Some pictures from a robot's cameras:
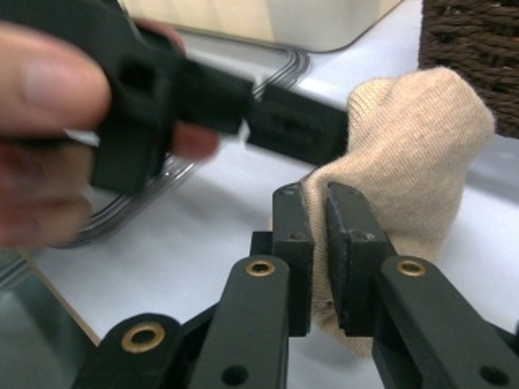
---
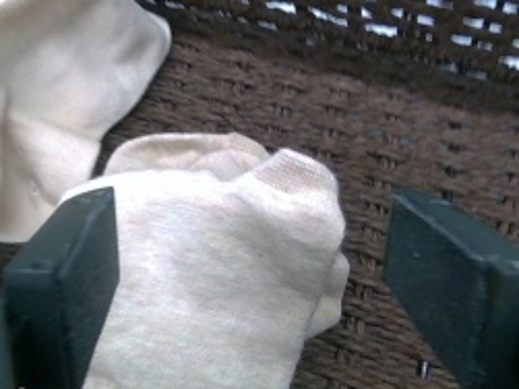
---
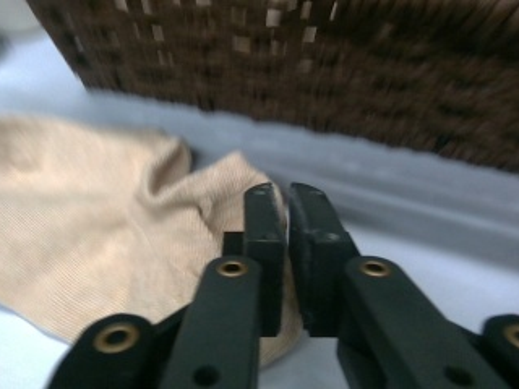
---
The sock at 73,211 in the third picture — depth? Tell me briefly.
Roughly 11.7 cm.
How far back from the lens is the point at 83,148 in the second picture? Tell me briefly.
Maybe 17.6 cm.
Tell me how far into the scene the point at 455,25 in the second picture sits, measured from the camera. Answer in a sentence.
It's roughly 19.7 cm from the lens.
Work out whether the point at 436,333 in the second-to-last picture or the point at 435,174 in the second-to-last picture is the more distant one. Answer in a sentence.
It would be the point at 435,174 in the second-to-last picture.
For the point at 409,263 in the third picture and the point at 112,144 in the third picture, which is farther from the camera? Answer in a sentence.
That would be the point at 112,144 in the third picture.
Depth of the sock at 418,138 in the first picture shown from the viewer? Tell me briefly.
Somewhere near 8.8 cm.
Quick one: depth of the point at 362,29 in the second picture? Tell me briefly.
Roughly 21.3 cm from the viewpoint.
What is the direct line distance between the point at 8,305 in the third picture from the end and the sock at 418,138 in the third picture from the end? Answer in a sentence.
I'd say 33.7 cm.
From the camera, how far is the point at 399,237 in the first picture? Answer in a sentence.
That's 9.8 cm.
